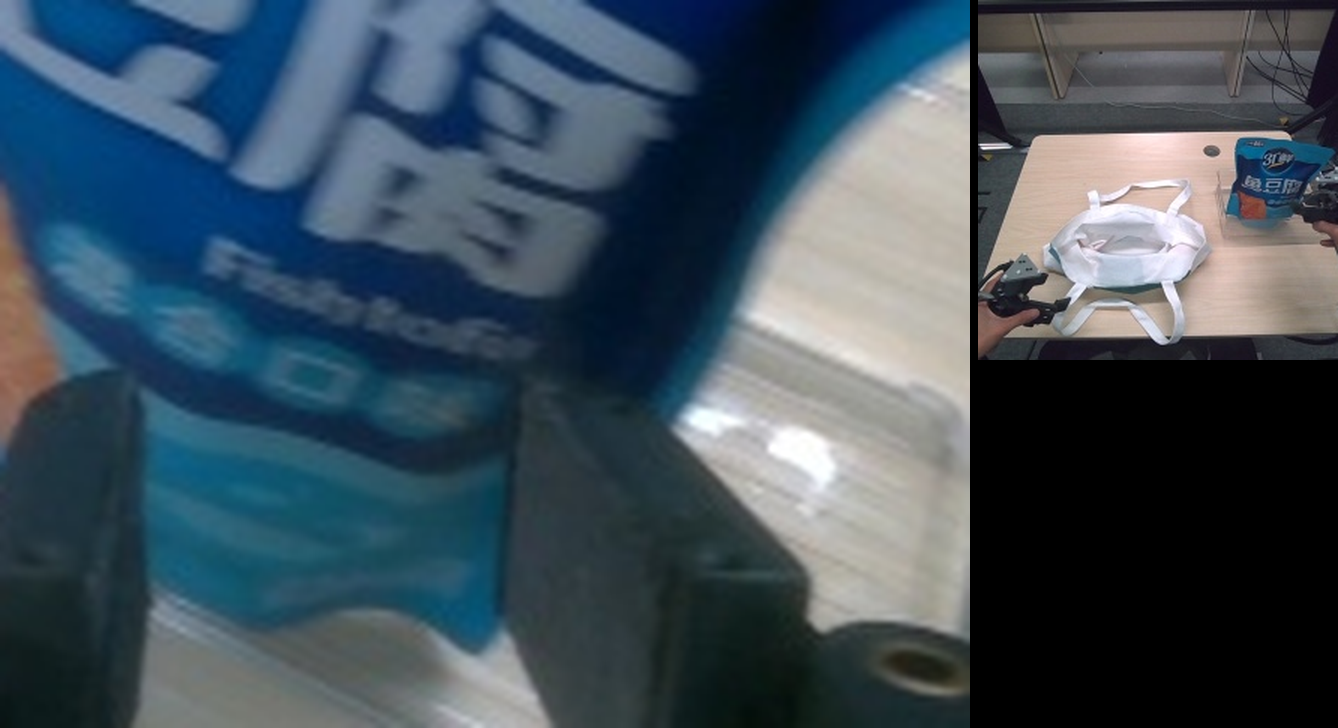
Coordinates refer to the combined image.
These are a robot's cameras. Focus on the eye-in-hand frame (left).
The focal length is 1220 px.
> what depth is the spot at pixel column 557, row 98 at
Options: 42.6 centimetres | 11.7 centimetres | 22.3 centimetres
11.7 centimetres
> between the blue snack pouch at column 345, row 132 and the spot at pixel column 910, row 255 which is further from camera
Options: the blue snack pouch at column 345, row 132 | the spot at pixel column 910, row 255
the spot at pixel column 910, row 255
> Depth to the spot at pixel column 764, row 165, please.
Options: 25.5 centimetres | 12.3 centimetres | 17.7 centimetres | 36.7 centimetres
12.3 centimetres
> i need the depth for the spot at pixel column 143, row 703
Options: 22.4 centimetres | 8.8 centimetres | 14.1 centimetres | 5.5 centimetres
22.4 centimetres
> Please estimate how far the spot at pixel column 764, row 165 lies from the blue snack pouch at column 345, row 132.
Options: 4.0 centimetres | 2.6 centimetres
4.0 centimetres
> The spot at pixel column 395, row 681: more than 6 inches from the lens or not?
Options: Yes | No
Yes
